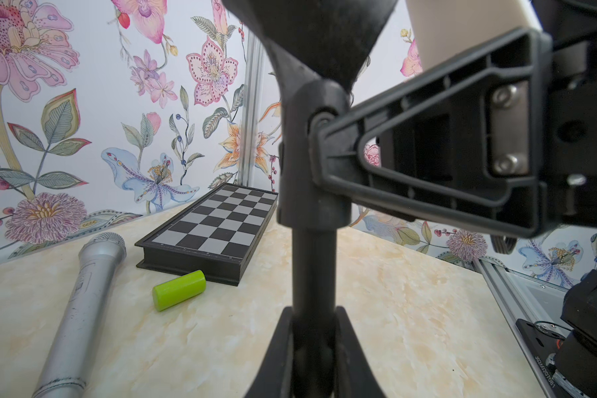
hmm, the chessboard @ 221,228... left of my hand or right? Left.
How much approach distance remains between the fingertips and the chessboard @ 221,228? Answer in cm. 28.2 cm.
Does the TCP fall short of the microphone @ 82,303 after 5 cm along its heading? Yes.
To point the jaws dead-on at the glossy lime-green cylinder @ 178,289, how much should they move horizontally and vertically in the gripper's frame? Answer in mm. Left by 177 mm, then down by 146 mm.
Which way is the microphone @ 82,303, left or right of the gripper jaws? Left.
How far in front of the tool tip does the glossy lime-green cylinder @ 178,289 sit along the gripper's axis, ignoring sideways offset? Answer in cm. 14.5 cm.
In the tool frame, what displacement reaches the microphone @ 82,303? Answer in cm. Left by 25.0 cm, then down by 11.9 cm, then forward by 10.1 cm.
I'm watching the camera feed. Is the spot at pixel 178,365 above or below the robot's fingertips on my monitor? Below.
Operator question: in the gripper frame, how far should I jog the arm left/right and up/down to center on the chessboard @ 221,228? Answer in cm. Left by 17.5 cm, then down by 15.2 cm.
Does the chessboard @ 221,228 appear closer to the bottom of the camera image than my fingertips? No.
